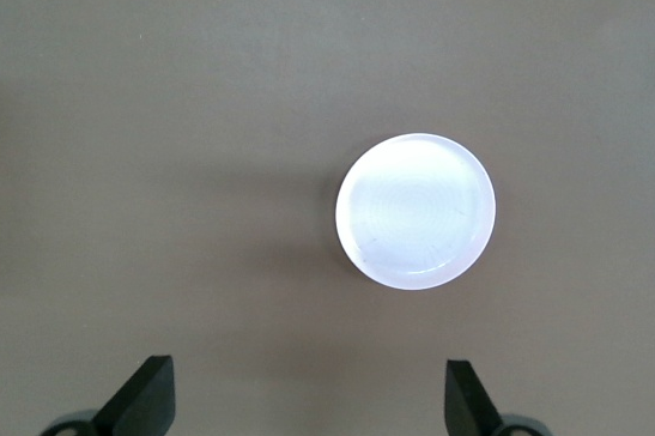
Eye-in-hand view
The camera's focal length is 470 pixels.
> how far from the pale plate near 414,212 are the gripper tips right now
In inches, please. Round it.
16 inches.
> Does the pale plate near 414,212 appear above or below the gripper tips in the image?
Above.
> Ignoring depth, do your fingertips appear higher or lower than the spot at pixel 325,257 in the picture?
Lower.
